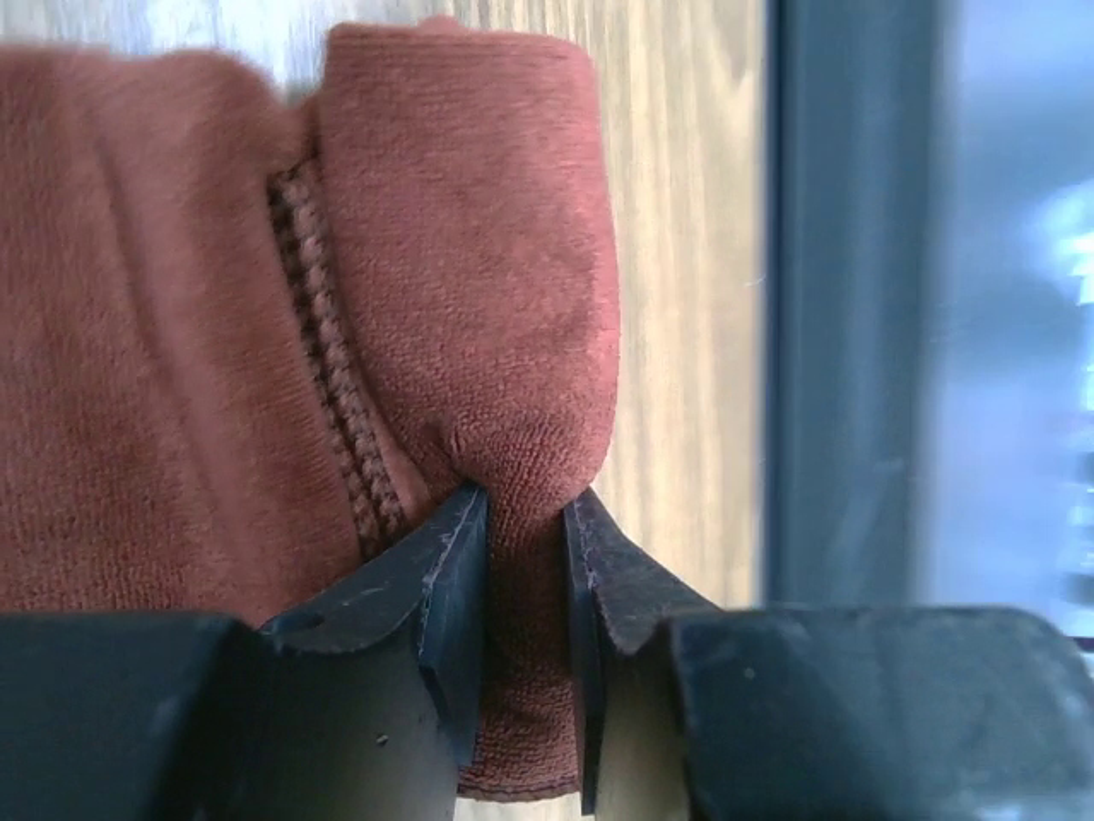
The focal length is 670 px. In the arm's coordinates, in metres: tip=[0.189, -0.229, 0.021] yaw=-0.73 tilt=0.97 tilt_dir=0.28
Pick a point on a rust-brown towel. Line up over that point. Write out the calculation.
Rust-brown towel: pixel (464, 257)
Spot straight below the gripper: (485, 481)
Error right in the image ~ -0.022 m
Error up in the image ~ 0.049 m
Image right, in the arm's axes = (cos(yaw), sin(yaw)) = (cos(-0.73), sin(-0.73)) = (0.745, -0.667)
Image up, in the arm's axes = (-sin(yaw), cos(yaw)) = (0.667, 0.745)
Move = error right * image right + error up * image up = -0.022 * (0.745, -0.667) + 0.049 * (0.667, 0.745) = (0.016, 0.051) m
New position = tip + move = (0.189, -0.229) + (0.016, 0.051) = (0.205, -0.178) m
Distance to move = sqrt(0.016**2 + 0.051**2) = 0.053 m
Lined up before moving (within 0.02 m)? 0.053 >= 0.02, so no
